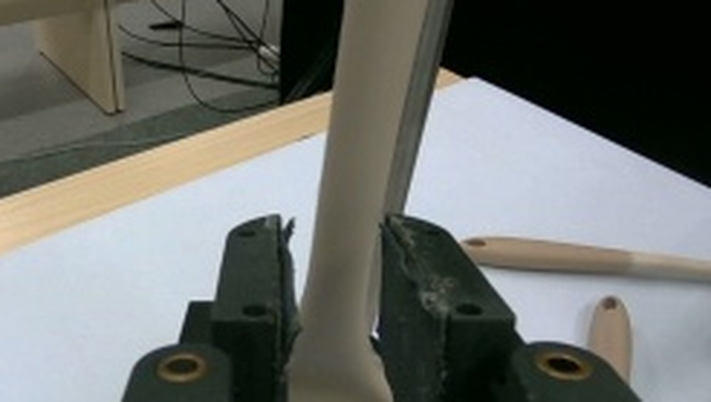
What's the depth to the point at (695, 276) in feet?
1.6
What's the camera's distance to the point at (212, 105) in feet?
6.6
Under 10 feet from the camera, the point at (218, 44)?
Yes.
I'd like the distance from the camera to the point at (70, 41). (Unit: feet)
6.4
